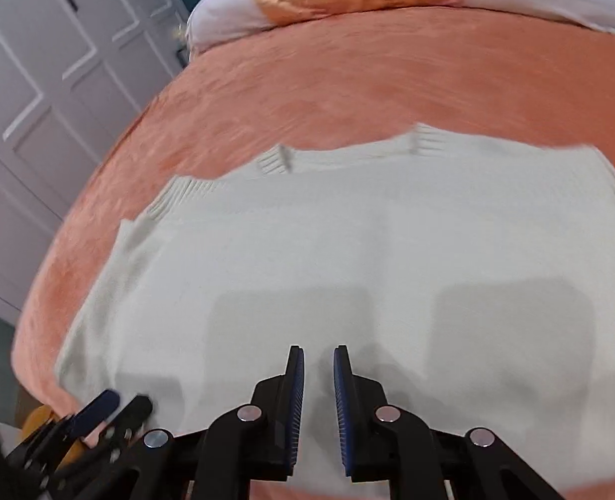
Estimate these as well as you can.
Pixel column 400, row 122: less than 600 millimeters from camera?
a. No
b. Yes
b

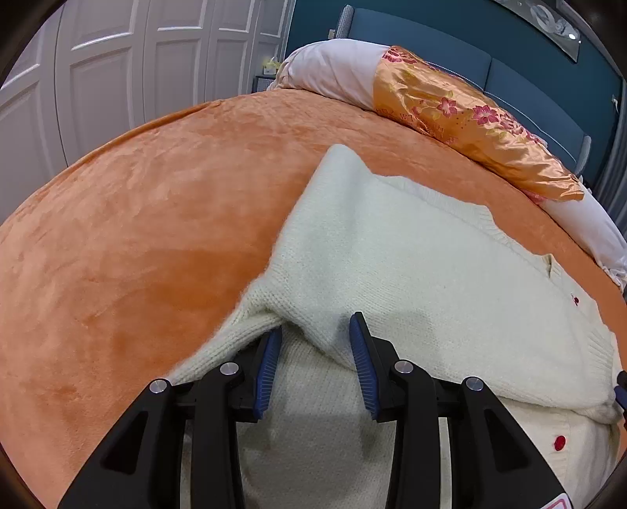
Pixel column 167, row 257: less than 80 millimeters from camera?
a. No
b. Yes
a

